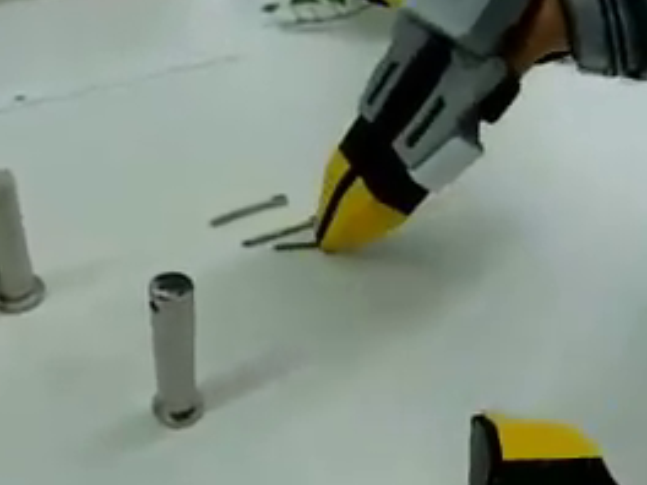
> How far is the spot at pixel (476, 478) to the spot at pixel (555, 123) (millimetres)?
503 mm
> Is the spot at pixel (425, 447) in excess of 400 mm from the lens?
no
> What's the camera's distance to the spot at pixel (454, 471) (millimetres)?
178 mm
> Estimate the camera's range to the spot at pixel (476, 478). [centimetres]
9.9 cm
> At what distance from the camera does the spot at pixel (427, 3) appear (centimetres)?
17.6 cm
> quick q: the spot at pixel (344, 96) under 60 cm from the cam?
yes
